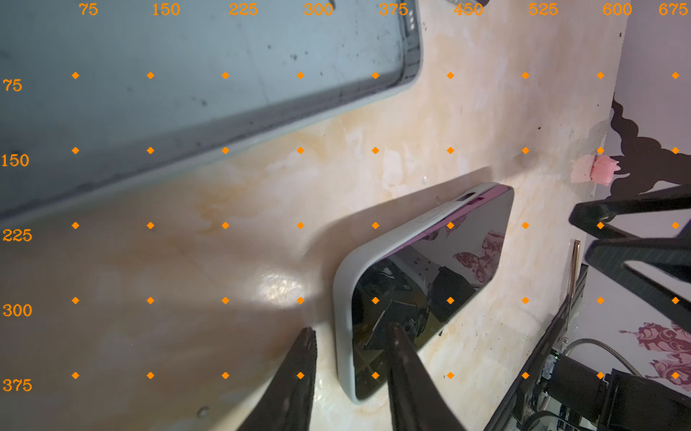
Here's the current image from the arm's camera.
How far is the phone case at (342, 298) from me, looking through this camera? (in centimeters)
around 9.5 centimeters

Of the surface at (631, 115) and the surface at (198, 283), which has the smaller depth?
the surface at (198, 283)

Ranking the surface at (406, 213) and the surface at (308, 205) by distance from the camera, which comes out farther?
the surface at (406, 213)

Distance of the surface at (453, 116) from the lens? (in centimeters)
around 13.6 centimeters

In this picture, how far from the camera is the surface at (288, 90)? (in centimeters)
around 7.4 centimeters

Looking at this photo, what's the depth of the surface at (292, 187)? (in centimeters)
around 8.4 centimeters

